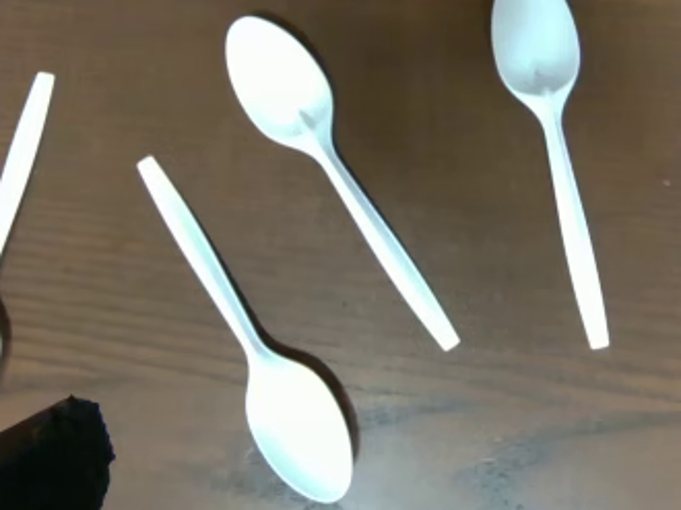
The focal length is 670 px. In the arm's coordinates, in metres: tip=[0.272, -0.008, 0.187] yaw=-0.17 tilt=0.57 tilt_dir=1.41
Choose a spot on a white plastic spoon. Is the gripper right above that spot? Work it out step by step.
White plastic spoon: pixel (535, 34)
Going straight down, the gripper lands at: (415, 330)
Gap right in the picture ≈ 0.052 m
Gap up in the picture ≈ 0.129 m
Picture right, in the arm's axes = (cos(yaw), sin(yaw)) = (cos(-0.17), sin(-0.17)) = (0.986, -0.169)
Picture up, in the arm's axes = (-sin(yaw), cos(yaw)) = (0.169, 0.986)
Move = gap right * picture right + gap up * picture up = 0.052 * (0.986, -0.169) + 0.129 * (0.169, 0.986) = (0.073, 0.118) m
New position = tip + move = (0.272, -0.008) + (0.073, 0.118) = (0.345, 0.110) m
Length of the move = sqrt(0.073^2 + 0.118^2) = 0.139 m
Lined up (within 0.02 m)? 0.139 >= 0.02, so no
